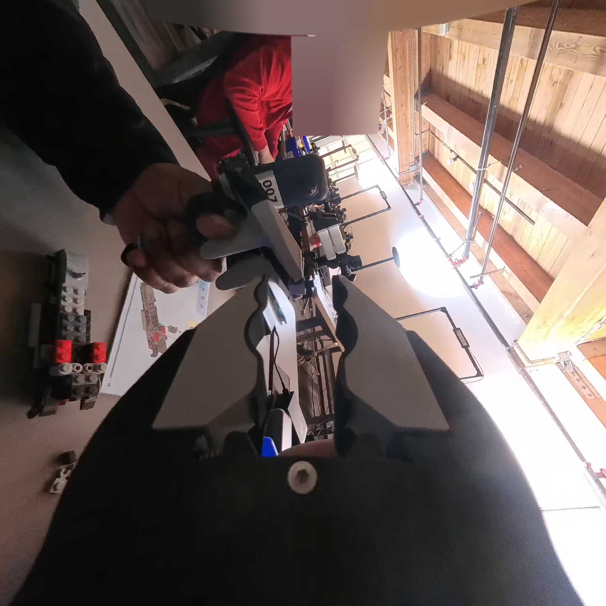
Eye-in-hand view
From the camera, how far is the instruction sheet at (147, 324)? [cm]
27.9
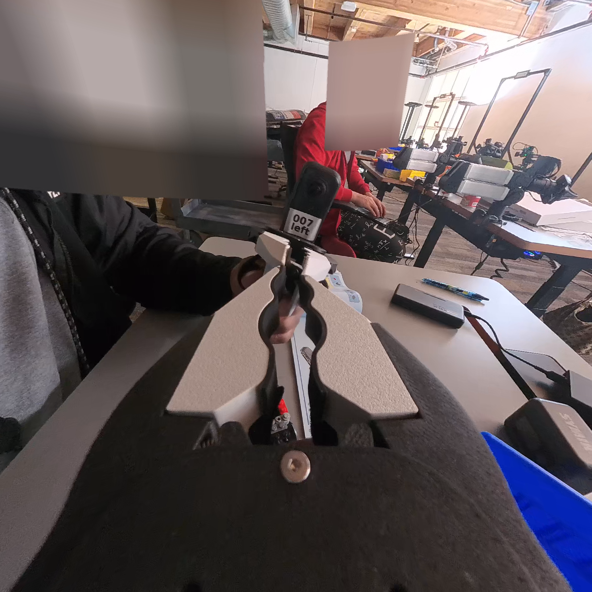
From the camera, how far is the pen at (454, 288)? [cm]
56.6
